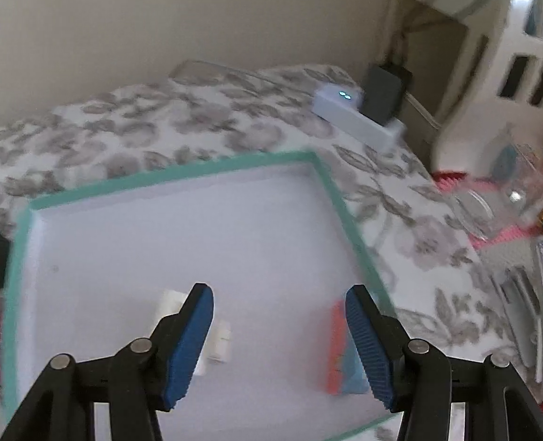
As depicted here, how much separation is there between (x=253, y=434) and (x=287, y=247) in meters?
0.149

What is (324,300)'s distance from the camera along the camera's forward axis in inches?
8.47

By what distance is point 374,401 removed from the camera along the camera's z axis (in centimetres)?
17.0

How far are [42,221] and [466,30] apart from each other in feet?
1.849

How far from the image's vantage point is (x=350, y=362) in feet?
0.505

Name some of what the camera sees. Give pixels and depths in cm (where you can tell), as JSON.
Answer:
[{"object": "dark box", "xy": [385, 92], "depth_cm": 28.0}, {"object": "white block", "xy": [220, 339]}, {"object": "white cut-out shelf", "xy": [532, 45]}]

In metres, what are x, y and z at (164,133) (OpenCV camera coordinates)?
(-0.129, -0.104, 0.322)

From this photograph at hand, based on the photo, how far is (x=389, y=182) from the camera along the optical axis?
0.298 m

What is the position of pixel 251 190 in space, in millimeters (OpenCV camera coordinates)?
(-19, -28, 273)

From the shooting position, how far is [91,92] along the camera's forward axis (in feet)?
1.308

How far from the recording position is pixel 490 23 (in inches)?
8.69

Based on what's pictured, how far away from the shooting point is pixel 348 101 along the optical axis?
334 millimetres

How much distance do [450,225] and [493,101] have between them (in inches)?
6.48

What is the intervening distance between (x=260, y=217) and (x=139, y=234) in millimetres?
109

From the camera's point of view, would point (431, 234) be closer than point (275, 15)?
Yes

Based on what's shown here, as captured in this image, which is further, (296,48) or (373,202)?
(296,48)

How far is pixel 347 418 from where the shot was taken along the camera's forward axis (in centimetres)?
16.3

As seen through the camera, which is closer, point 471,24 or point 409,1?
point 471,24
